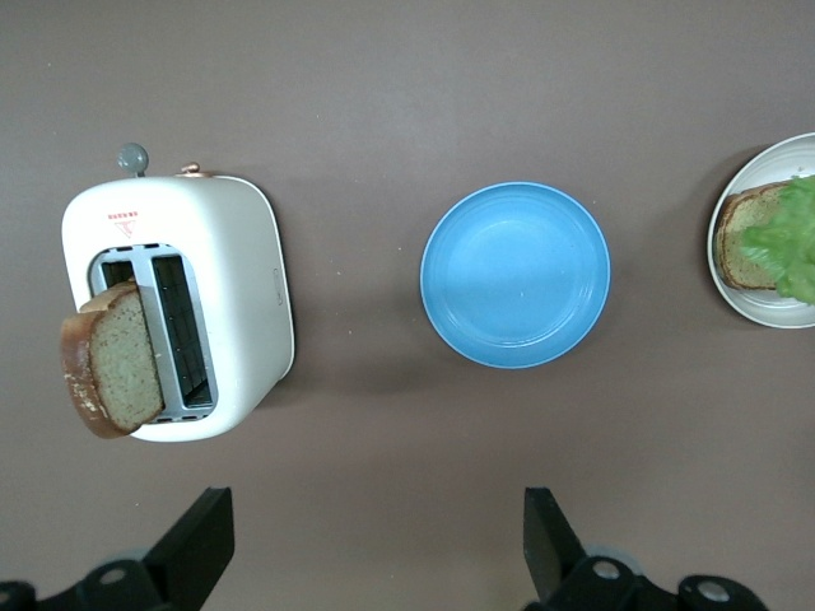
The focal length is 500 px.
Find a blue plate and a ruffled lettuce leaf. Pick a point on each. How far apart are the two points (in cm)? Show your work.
Blue plate: pixel (516, 274), depth ≈ 53.5 cm
Ruffled lettuce leaf: pixel (791, 236), depth ≈ 44.5 cm
Difference in the image plane ≈ 23.4 cm
Depth difference = 53.5 - 44.5 = 9.0 cm
Distance = √(difference in the image plane² + depth difference²) = √(23.4² + 9.0²) = 25.1 cm
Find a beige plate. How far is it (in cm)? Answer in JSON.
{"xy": [764, 312], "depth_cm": 52.5}
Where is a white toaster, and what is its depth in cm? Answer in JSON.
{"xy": [241, 293], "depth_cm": 41.4}
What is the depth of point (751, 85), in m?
0.49
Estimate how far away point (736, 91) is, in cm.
48.9
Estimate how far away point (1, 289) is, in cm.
56.6
